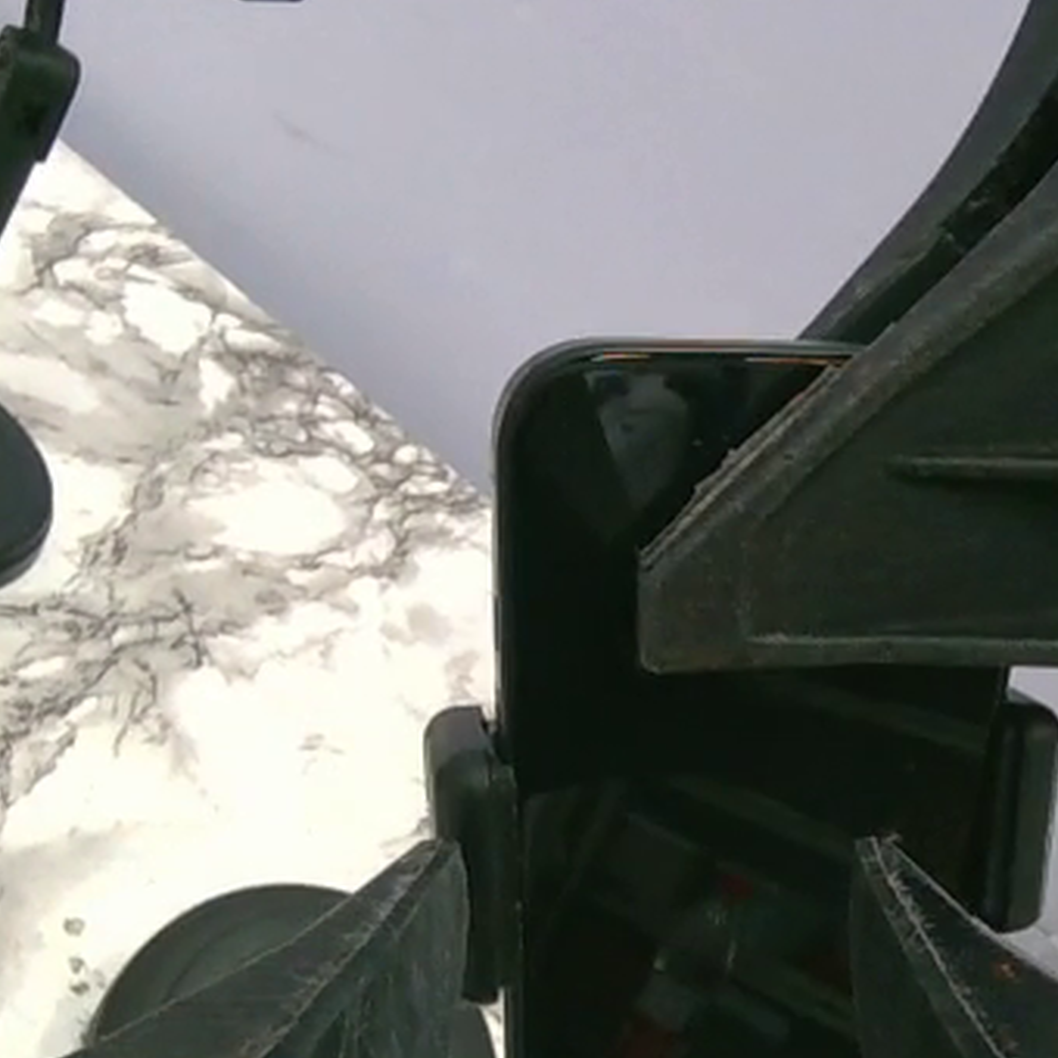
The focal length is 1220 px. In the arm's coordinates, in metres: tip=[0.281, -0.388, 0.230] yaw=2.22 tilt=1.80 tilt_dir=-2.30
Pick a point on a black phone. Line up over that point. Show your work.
Black phone: pixel (692, 807)
Going straight down, the gripper lands at: (522, 1003)
Error right in the picture ~ 0.005 m
Error up in the picture ~ 0.016 m
Picture right, in the arm's axes = (cos(yaw), sin(yaw)) = (cos(2.22), sin(2.22)) = (-0.605, 0.797)
Picture up, in the arm's axes = (-sin(yaw), cos(yaw)) = (-0.797, -0.605)
Move = error right * picture right + error up * picture up = 0.005 * (-0.605, 0.797) + 0.016 * (-0.797, -0.605) = (-0.016, -0.006) m
Target = tip + move = (0.281, -0.388) + (-0.016, -0.006) = (0.265, -0.394) m
Length of the move = sqrt((-0.016)**2 + (-0.006)**2) = 0.017 m
Lined up already (within 0.02 m)? 0.017 < 0.02, so yes
